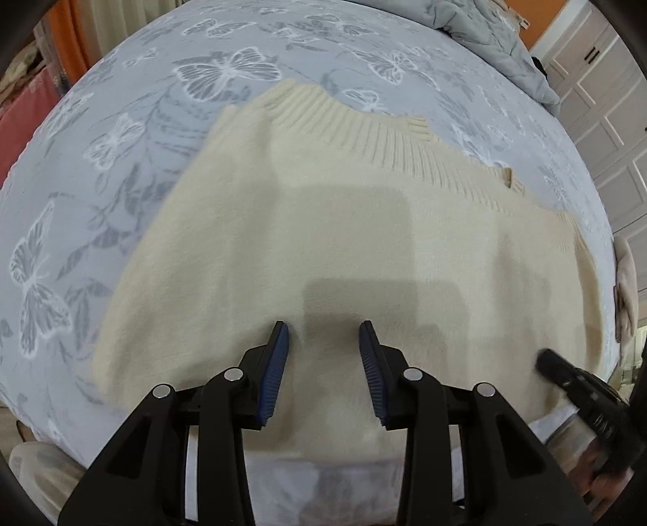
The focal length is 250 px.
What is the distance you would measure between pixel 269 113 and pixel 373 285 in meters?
0.147

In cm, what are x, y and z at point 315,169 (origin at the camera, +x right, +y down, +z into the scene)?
(-0.5, -6.1, 15.4)

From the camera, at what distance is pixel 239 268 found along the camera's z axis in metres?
0.125

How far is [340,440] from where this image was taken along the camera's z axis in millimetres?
115

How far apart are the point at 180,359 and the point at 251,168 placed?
0.116 m

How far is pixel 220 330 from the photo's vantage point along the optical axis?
0.115 m

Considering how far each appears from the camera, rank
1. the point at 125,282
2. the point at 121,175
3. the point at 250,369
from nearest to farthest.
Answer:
the point at 250,369
the point at 125,282
the point at 121,175

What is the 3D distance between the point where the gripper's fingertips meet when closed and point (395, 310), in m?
0.043

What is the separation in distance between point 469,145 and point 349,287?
273mm

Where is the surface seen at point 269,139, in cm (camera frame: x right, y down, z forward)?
(-3.6, -8.5, 15.4)

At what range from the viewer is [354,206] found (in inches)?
5.95

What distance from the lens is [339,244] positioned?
0.465 ft

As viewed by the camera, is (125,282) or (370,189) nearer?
(125,282)

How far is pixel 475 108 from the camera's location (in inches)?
12.43

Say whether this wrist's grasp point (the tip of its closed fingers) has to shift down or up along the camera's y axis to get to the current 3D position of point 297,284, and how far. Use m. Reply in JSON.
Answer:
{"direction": "up", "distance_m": 0.024}

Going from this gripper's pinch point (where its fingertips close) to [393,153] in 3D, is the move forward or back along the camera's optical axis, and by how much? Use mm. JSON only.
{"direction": "forward", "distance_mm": 45}

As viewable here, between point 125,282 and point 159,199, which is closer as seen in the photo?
point 125,282

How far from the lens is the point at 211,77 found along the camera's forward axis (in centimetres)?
20.0

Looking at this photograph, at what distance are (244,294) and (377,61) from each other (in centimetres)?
38.9

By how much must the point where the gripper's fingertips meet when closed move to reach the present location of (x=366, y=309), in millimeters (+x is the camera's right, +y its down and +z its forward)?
(24, -9, 4)

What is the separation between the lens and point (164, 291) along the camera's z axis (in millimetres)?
109

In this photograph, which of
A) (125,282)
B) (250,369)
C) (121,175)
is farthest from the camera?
(121,175)

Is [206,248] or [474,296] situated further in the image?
[474,296]

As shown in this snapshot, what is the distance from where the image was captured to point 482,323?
0.155 meters

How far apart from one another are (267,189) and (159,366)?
0.117 metres

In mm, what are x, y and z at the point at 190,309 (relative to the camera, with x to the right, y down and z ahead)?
(-67, 23, 112)
